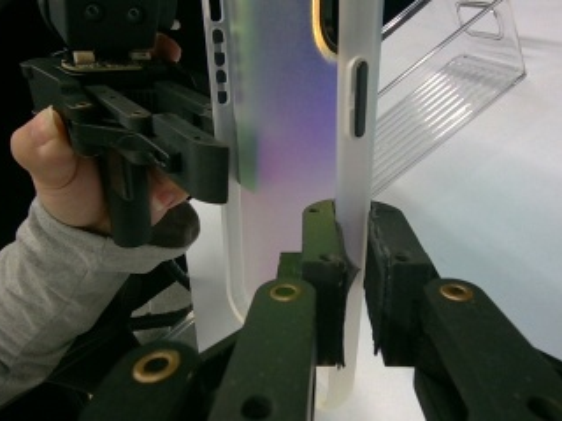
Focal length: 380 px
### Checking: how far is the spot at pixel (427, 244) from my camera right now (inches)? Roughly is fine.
10 inches.

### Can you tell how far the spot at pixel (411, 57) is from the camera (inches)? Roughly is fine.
17 inches.

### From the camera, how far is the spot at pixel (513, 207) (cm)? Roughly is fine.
23 centimeters.

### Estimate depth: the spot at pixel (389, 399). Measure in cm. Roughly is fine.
21 centimeters.

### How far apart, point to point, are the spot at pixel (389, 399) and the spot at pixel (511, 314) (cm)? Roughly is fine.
8 centimeters.

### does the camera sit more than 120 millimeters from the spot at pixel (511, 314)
Yep.

